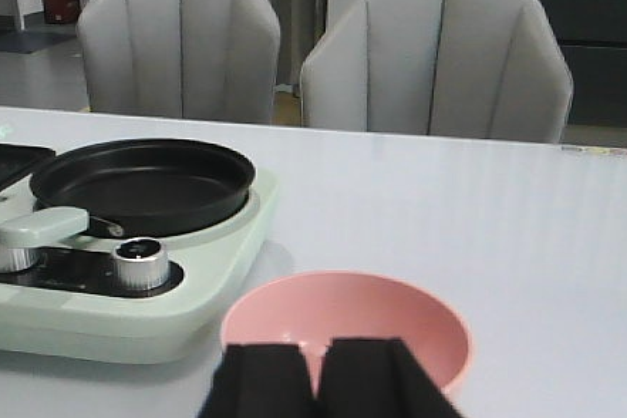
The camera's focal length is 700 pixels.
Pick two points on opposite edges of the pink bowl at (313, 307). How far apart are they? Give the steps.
Actual size: about 13.0 cm
Opposite edges: (224, 322), (469, 338)
Size in the image = sqrt((469 - 224)^2 + (338 - 322)^2) = 246 px
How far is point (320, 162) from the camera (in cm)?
79.8
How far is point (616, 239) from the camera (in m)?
0.626
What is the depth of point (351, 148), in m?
0.850
